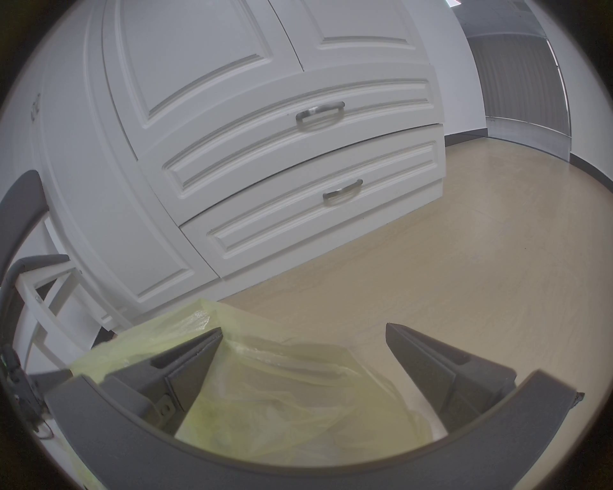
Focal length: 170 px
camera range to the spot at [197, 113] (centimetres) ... 23
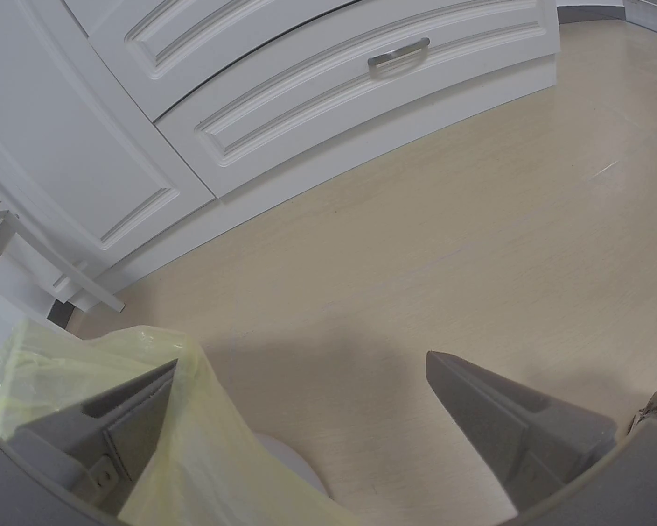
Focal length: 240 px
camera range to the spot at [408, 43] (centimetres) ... 27
